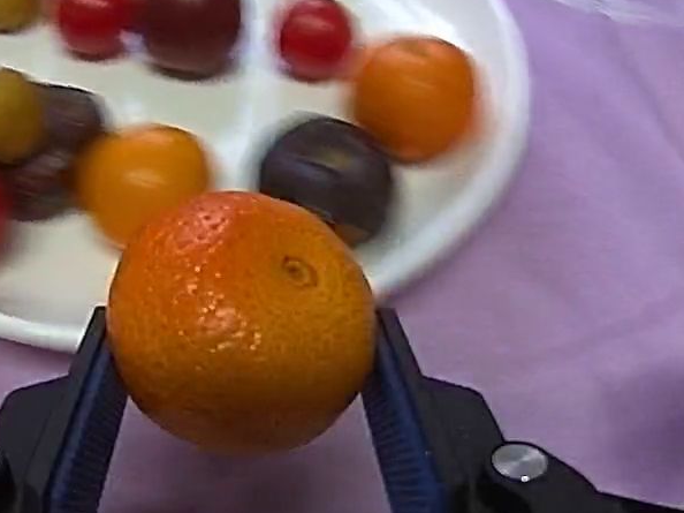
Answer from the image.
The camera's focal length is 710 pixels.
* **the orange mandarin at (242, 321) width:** 4.1 cm.
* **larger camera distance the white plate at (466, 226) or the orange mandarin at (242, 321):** The white plate.
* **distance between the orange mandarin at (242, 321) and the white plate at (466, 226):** 10.3 cm.
